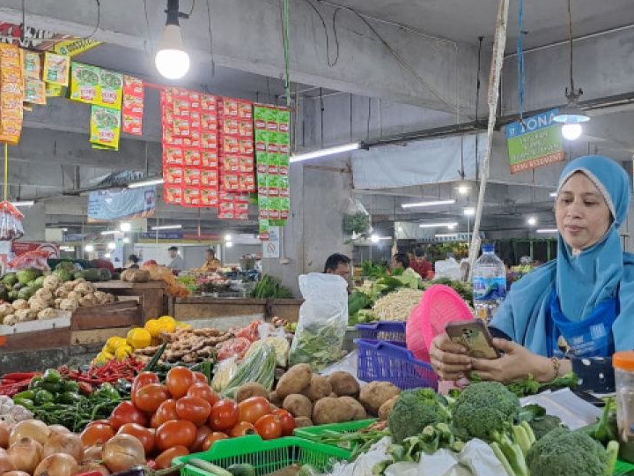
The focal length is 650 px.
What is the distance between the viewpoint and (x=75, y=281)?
765cm

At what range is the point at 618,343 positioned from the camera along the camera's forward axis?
2.67 meters

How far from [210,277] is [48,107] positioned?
16.6ft

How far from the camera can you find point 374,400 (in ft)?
10.4

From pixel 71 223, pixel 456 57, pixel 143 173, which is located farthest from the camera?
pixel 71 223

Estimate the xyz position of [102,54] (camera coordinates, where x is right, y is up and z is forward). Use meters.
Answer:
(-3.15, 2.71, 9.91)

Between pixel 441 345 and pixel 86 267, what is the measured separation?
8464mm

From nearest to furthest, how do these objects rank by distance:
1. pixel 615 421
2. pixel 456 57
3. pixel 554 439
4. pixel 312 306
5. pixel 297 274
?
pixel 554 439 → pixel 615 421 → pixel 312 306 → pixel 456 57 → pixel 297 274

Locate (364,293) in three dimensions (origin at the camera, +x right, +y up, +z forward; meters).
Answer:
(0.57, -0.65, 7.60)

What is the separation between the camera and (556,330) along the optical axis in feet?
9.86

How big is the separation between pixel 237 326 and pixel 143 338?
2556mm

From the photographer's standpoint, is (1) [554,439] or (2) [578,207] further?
(2) [578,207]

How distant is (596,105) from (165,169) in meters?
5.75

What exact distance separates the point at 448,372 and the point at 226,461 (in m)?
0.94

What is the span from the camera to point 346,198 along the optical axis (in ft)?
43.9

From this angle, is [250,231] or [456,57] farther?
[250,231]

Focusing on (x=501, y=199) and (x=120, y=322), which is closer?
(x=120, y=322)

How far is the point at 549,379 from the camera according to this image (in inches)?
90.5

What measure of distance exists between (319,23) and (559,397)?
7068mm

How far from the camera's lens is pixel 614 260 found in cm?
279

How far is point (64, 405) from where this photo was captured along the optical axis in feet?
12.4

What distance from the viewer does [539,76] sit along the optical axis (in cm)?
969

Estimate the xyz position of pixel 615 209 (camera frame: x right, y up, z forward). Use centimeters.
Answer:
(133, 13, 281)
